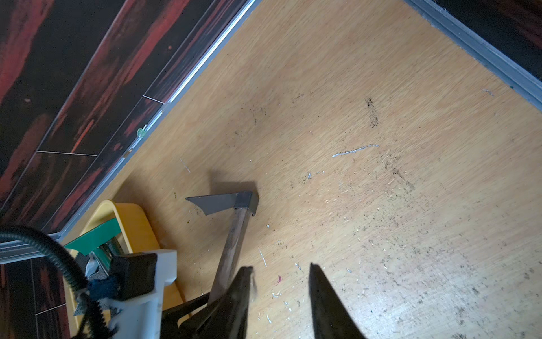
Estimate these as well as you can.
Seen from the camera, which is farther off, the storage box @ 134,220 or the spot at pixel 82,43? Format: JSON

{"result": "storage box @ 134,220"}

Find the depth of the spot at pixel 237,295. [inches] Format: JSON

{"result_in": 3.0}

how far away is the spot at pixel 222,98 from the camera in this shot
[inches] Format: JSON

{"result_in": 15.9}

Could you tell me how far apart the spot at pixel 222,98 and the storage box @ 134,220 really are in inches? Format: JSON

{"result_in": 12.7}

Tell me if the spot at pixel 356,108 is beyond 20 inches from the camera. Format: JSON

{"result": false}

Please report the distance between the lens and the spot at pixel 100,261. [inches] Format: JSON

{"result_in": 16.0}

